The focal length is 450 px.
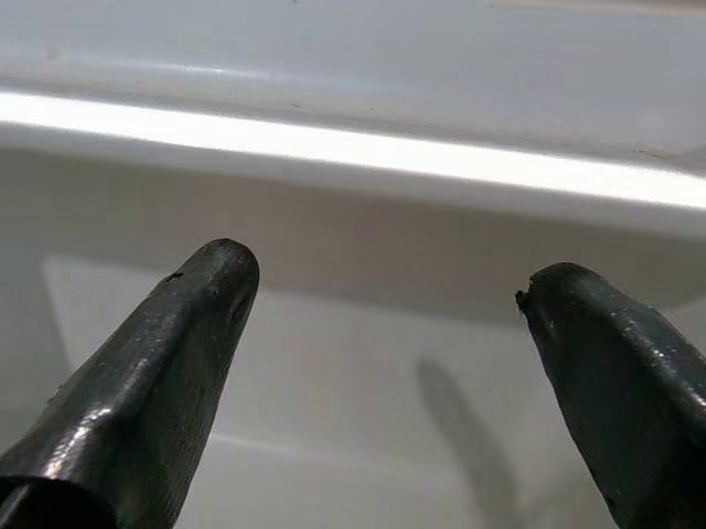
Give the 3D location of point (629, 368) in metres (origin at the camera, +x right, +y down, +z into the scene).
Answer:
(0.042, 0.017, 0.067)

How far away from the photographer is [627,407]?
0.221ft

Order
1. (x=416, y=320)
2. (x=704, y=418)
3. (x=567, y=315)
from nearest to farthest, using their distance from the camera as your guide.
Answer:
(x=704, y=418)
(x=567, y=315)
(x=416, y=320)

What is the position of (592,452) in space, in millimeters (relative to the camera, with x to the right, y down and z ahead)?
(41, 33, 76)

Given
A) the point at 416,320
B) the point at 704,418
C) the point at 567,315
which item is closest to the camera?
the point at 704,418

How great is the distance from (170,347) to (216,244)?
36mm

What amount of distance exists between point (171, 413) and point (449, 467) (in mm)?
186

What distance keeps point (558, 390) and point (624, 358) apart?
2.1 centimetres

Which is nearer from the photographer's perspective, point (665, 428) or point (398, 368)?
point (665, 428)

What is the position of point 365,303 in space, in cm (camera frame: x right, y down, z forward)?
(0.5, 1.6, 15.7)

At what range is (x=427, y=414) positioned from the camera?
19.9 centimetres

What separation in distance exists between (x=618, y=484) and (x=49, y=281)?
0.207m

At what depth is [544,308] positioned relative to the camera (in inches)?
3.61

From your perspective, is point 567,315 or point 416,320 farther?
point 416,320

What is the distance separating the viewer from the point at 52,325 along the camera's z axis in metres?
0.205

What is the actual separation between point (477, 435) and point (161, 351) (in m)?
0.171

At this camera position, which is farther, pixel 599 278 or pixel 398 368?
pixel 398 368

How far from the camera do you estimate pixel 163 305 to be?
70mm

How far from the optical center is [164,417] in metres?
0.062

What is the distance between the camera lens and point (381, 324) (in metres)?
0.166

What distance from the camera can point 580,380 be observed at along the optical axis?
0.259ft

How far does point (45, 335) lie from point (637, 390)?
235 millimetres

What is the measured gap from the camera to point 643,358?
0.213 feet
